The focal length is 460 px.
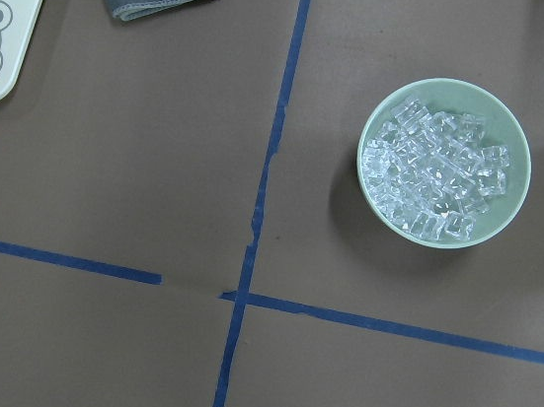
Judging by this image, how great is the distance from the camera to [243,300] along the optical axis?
399mm

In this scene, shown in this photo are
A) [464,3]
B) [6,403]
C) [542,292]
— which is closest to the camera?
[6,403]

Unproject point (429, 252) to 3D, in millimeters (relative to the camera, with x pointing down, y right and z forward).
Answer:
(44, 140, 411)

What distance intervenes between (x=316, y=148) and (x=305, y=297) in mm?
134

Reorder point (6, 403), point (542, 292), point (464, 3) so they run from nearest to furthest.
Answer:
point (6, 403), point (542, 292), point (464, 3)

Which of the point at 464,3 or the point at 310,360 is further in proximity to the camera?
the point at 464,3

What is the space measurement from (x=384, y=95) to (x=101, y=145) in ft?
0.866

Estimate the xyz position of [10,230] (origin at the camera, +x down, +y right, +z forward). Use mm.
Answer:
(24, -233, 398)

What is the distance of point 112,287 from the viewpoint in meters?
0.396

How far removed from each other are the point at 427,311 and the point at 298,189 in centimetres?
15.5

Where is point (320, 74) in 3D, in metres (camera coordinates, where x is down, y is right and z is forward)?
(-0.120, 0.045, 0.426)

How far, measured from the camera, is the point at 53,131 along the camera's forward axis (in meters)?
0.410

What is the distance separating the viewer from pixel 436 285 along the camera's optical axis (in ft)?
1.336

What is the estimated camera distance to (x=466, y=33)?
1.432 ft

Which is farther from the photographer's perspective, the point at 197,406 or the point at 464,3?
the point at 464,3

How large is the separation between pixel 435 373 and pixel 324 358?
3.83 inches

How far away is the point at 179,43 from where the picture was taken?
0.424 m

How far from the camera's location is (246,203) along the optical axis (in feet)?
1.343

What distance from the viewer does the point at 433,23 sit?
0.436 metres

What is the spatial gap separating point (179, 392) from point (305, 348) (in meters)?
0.115

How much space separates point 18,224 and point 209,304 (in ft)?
0.608

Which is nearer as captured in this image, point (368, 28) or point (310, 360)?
point (310, 360)

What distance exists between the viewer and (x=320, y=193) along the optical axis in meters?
0.413
